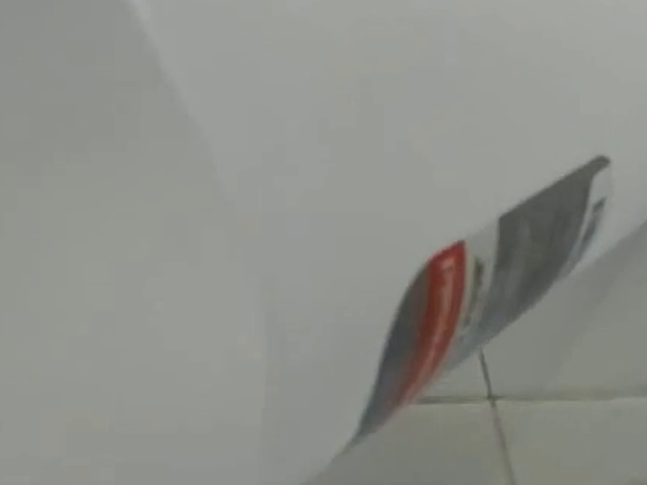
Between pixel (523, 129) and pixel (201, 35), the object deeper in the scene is pixel (523, 129).
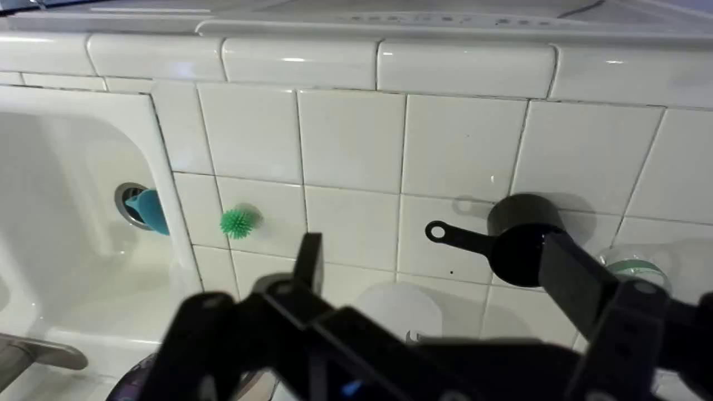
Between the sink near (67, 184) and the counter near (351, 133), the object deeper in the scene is the sink.
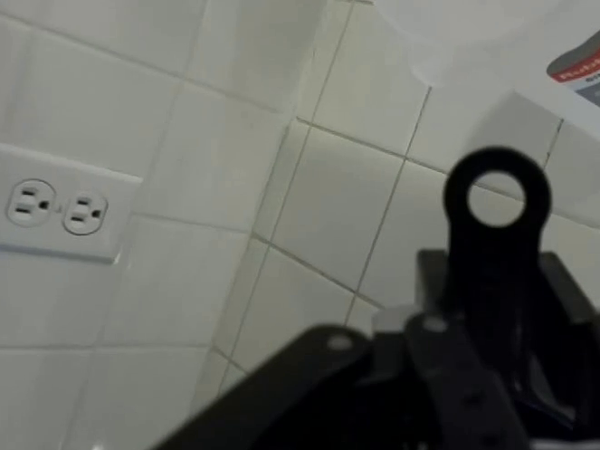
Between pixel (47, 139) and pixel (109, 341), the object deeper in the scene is pixel (109, 341).
